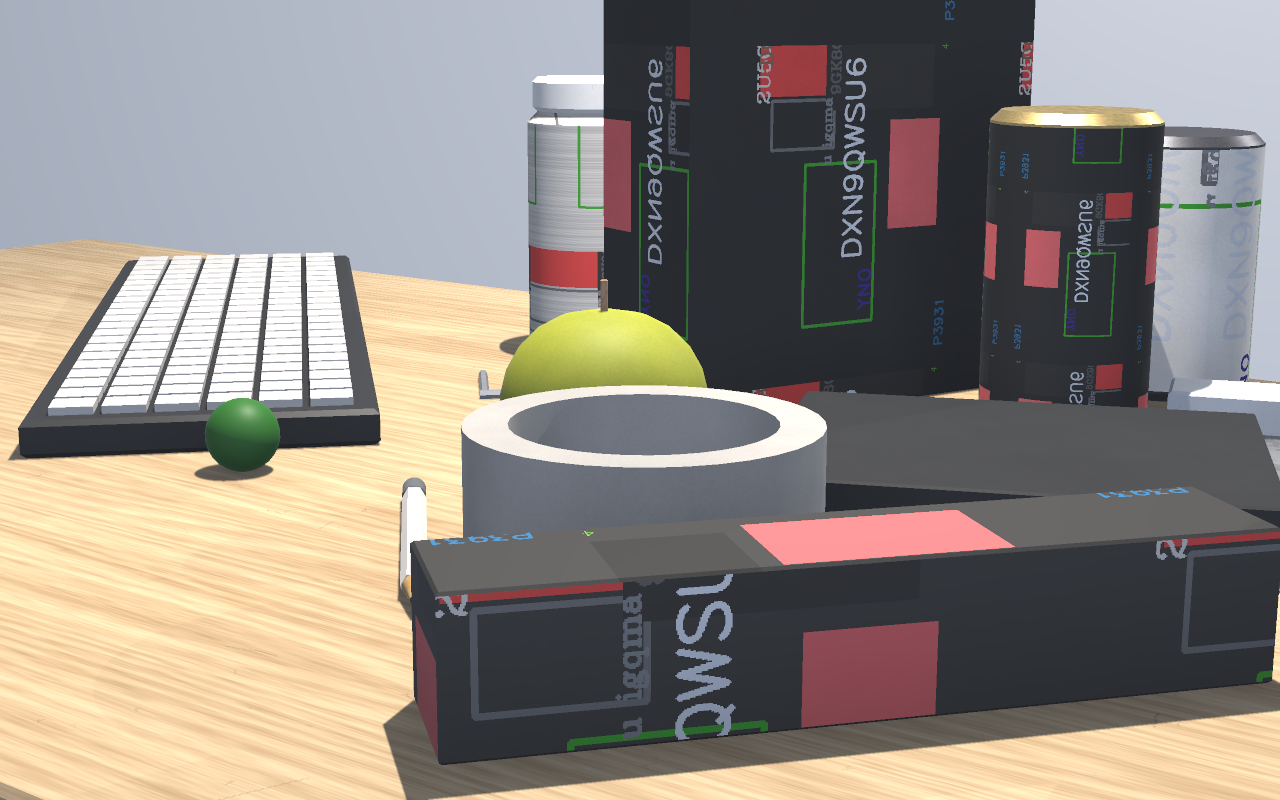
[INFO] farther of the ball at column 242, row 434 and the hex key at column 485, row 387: hex key
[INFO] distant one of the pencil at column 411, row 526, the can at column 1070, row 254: can
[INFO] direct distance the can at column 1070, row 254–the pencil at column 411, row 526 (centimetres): 28.3
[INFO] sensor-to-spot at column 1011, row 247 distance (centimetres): 70.6
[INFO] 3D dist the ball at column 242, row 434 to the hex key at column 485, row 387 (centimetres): 15.9
